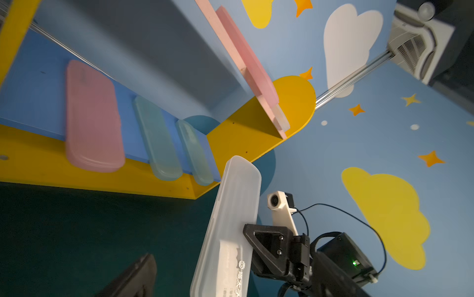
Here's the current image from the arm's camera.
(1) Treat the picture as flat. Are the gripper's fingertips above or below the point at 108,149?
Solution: below
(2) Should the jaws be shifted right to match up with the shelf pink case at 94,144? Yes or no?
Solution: no
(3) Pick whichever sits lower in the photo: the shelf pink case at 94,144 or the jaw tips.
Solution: the jaw tips
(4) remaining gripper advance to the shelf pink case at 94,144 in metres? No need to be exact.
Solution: 0.18 meters
